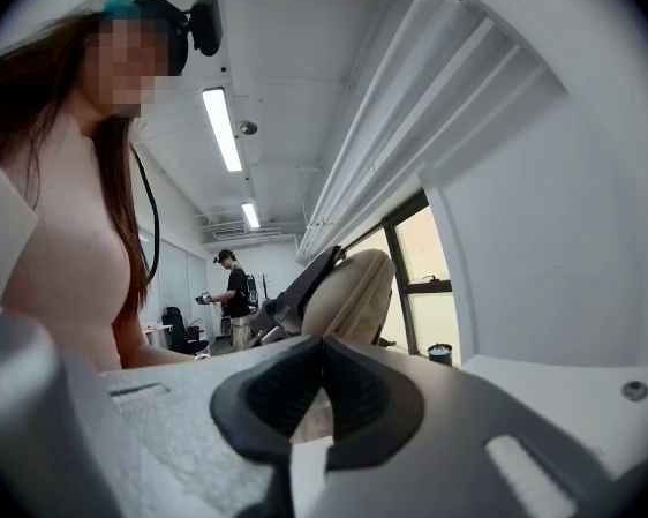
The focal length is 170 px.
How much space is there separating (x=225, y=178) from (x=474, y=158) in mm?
3777

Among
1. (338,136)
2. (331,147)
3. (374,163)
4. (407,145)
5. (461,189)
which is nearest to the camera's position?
(461,189)

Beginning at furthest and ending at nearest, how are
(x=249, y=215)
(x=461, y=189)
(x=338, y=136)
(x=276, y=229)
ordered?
(x=276, y=229) > (x=249, y=215) > (x=338, y=136) > (x=461, y=189)

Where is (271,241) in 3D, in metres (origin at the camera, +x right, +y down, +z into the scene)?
(-1.756, -0.572, 5.654)

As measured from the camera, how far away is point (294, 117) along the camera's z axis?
1993 mm

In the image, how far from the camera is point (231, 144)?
173.6 centimetres

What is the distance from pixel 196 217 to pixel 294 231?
3042 mm

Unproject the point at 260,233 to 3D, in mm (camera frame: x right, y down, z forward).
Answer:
(-2041, -799, 5311)

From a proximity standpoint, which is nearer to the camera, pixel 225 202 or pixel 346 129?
pixel 346 129

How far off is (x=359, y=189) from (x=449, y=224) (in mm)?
1035

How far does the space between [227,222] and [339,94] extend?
4.504m

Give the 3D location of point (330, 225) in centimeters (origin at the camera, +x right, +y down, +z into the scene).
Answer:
(10.4, -54.4, 278.7)

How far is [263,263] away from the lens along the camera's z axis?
544.8 centimetres

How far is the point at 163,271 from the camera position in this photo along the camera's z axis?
2870 millimetres

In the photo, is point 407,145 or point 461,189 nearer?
point 461,189

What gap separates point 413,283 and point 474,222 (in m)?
1.146

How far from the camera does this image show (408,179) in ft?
4.135

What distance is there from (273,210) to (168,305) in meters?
3.528

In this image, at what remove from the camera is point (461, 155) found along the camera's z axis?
0.789 metres

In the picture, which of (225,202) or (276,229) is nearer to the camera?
(225,202)

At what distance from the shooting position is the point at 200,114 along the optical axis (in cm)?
155.3

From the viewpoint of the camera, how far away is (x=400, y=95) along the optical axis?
0.689 m

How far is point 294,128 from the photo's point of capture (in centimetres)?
219.9
